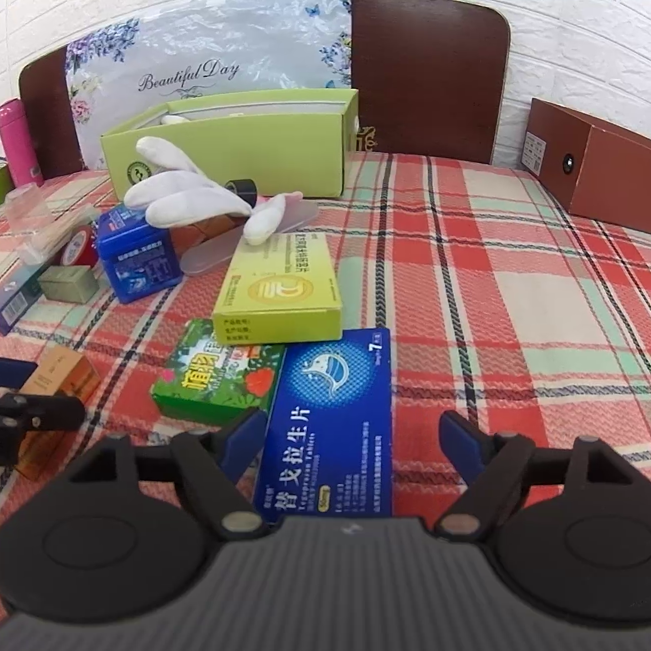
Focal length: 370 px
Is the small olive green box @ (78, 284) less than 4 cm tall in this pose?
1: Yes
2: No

1: Yes

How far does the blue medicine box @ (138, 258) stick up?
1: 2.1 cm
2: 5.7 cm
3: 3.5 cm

2: 5.7 cm

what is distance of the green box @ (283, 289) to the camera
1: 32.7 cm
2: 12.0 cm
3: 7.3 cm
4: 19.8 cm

4: 19.8 cm

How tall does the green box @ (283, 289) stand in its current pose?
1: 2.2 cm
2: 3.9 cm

2: 3.9 cm

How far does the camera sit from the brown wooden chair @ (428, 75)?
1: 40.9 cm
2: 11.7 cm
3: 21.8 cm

1: 40.9 cm

